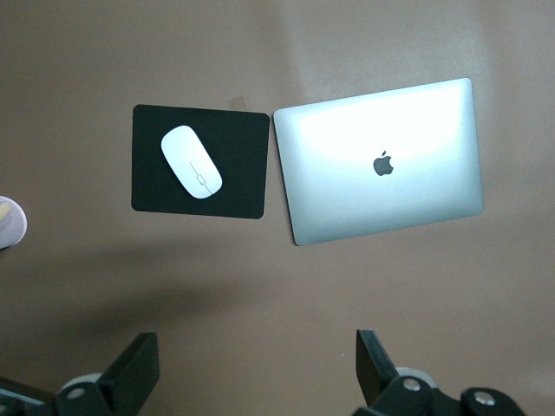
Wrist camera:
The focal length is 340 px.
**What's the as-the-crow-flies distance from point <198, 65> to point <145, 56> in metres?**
0.079 m

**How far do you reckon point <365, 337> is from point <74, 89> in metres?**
0.549 m

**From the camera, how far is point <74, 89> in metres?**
0.497 m

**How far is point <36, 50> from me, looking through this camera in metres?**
0.489 m

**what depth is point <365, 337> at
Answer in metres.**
0.139 m

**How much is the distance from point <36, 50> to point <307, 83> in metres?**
0.401 m

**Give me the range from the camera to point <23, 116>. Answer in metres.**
0.501 m

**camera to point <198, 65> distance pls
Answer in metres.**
0.496 m

